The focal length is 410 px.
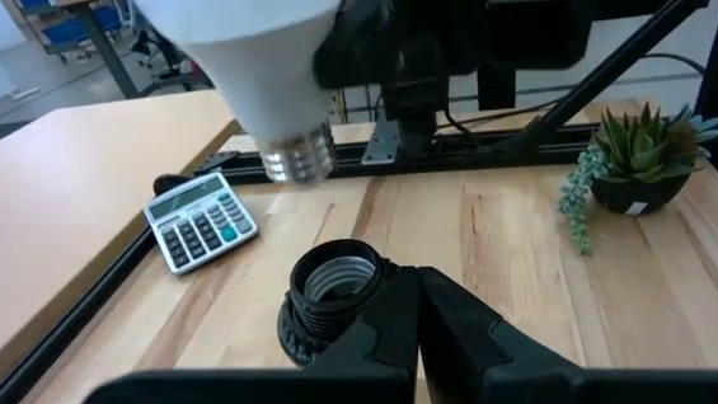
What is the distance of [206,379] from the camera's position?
0.034m

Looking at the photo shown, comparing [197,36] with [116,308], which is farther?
[116,308]

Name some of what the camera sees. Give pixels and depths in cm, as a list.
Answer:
- black lamp socket (336,282): 14.5 cm

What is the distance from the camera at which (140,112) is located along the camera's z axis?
3.744 feet

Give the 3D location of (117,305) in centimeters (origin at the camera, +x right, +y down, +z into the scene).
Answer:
(-29.1, 12.6, 50.7)

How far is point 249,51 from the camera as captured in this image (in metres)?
0.107

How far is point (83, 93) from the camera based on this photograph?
4.295 meters

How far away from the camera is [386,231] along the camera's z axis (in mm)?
511

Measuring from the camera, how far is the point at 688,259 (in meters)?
0.377

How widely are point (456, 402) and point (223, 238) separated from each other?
1.702 ft

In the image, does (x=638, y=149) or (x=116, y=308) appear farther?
(x=116, y=308)

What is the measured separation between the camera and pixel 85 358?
447mm

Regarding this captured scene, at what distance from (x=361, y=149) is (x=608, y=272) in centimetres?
39.6

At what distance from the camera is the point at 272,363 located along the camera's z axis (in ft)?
1.272

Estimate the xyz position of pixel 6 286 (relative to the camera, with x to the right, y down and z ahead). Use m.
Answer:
(-0.483, 0.117, 0.583)

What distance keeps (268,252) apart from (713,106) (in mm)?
557

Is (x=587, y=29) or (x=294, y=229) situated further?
(x=294, y=229)

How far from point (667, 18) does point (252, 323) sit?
550 millimetres
